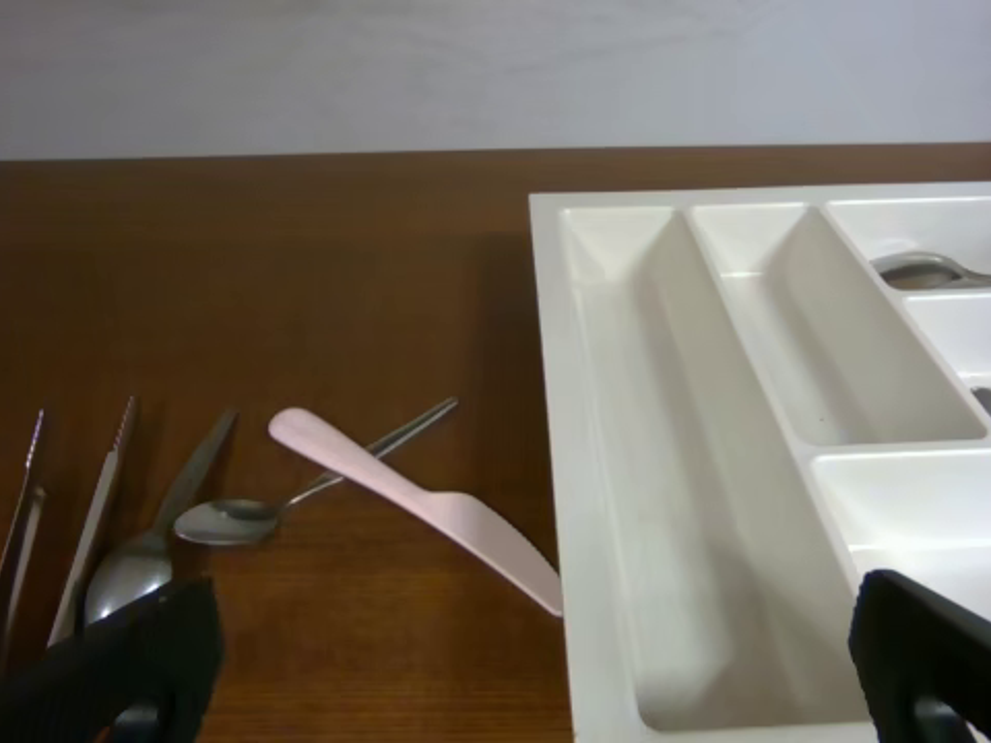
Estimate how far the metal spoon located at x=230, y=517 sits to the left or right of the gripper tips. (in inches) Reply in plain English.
Just about 5.2 in left.
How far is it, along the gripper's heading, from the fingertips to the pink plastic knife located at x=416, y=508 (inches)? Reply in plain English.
The pink plastic knife located at x=416, y=508: 6.6 in.
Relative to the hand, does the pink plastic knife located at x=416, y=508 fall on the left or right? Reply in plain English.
Left!
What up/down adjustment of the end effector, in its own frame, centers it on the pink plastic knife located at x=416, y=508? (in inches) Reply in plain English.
The gripper should go 4.4 in down.
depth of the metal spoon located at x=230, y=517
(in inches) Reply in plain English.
That's 11.1 in.
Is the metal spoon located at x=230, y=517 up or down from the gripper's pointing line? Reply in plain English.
Move the gripper down.
